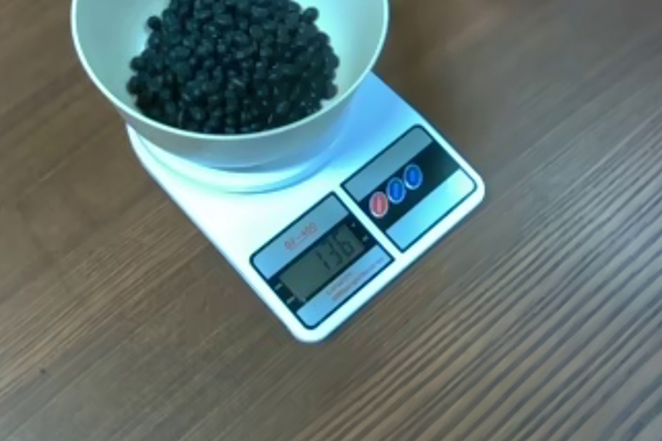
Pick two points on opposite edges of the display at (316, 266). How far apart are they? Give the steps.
Real span ≈ 5.0 cm
Edges: (289, 289), (354, 235)
Apparent span = √((354 − 289)² + (289 − 235)²) = 85 px
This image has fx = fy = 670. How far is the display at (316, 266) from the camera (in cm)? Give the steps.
Distance from the camera = focal length × real span ÷ apparent span = 670 × 5.0 ÷ 85 = 39.4 cm
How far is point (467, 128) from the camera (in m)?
0.440
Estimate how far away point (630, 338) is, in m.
0.391
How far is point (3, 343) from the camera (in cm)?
39.4
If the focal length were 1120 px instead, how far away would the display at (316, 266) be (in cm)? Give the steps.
Distance from the camera = focal length × real span ÷ apparent span = 1120 × 5.0 ÷ 85 = 65.9 cm
